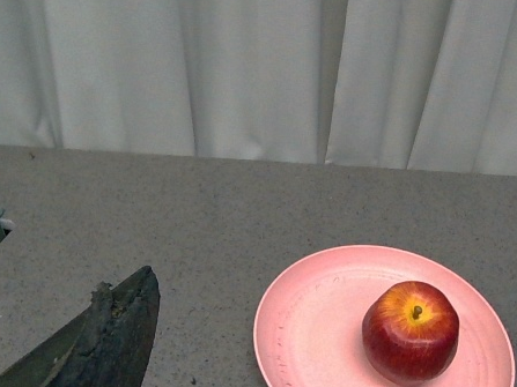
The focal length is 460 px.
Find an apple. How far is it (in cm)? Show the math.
Position in the image: (411, 324)
Edges: (376, 369), (447, 298)
Span in the image = √((447 − 376)² + (369 − 298)²) = 100 px
True span ≈ 8.2 cm
Depth = focal length × true span / span in the image = 460 × 8.2 / 100 = 37.7 cm
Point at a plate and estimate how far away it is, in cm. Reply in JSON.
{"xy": [318, 372], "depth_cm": 39.7}
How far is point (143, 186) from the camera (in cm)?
63.2
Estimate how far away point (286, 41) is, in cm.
60.1
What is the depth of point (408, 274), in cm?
48.8
